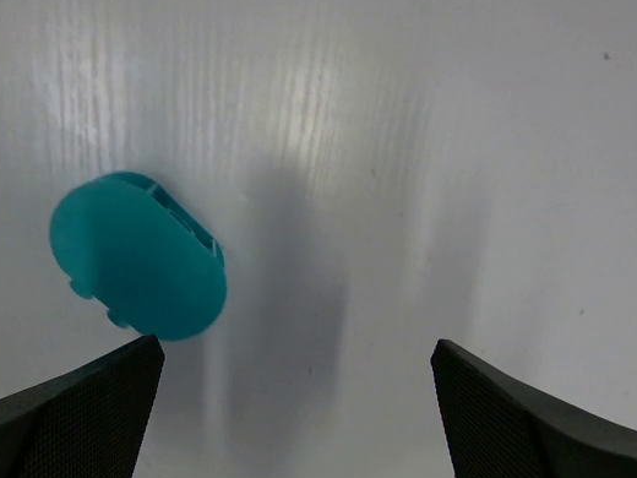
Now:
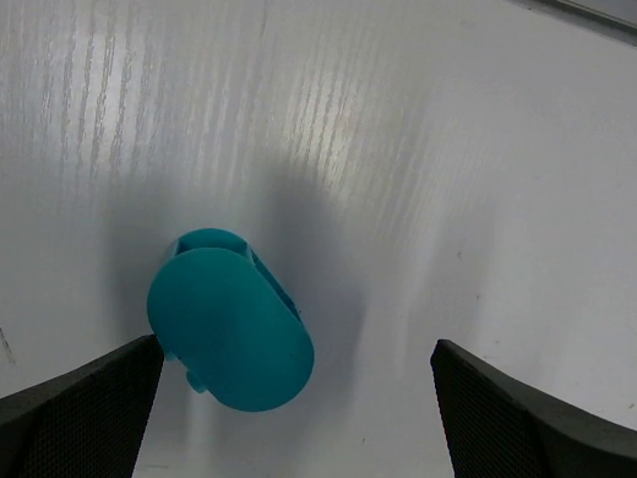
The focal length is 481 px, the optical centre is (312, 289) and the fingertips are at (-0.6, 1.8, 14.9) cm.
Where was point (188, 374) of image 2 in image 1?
[108, 313]
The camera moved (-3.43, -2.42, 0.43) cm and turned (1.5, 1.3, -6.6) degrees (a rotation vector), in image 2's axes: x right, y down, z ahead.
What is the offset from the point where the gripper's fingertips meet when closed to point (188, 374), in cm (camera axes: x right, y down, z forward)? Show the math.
Same point in image 1: (108, 313)
Lens distortion: small
Without the rotation = (108, 313) rotated by (-1.5, -1.3, 6.6) degrees = (93, 301)
Shift in x = 93 - 188 = -95 px
Pixels from centre = 93 - 312 = -219 px
Depth = (focal length * move right - pixels from centre * move ahead) / shift = (481 * (-3.43) - (-219) * 0.43) / (-95) = (-1649.83 - (-94.17)) / (-95) = -1555.66 / (-95) = 16.4 cm
Right of the camera = (x - centre x) * depth / focal length = (188 - 312) * 16.4 / 481 = -4.2 cm
Down from the camera = (y - centre y) * depth / focal length = (374 - 289) * 16.4 / 481 = 2.9 cm
Offset = (right, down, depth) - fingertips = (-4.2, 2.9, 16.4) - (-0.6, 1.8, 14.9) = (-3.6, 1.1, 1.5) cm
Between the fingers? no
